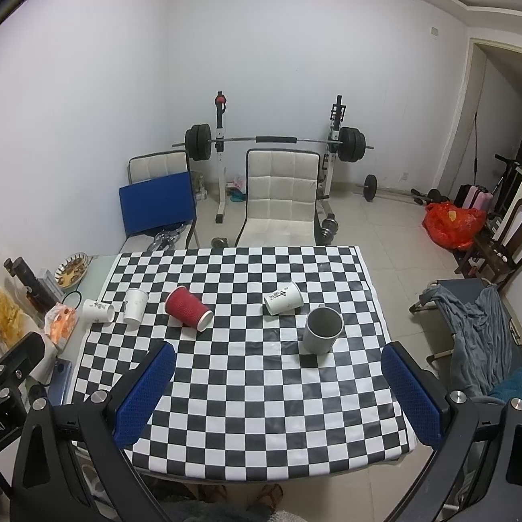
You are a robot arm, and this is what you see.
What is the depth value of the white paper cup at pixel (98,310) in centimeters? 57.9 cm or so.
quick check: the checkered cloth or the red paper cup at pixel (188,308) closer to cam? The nearer one is the checkered cloth.
How far does the red paper cup at pixel (188,308) extend at its longest in centimeters? It measures roughly 13.0 cm.
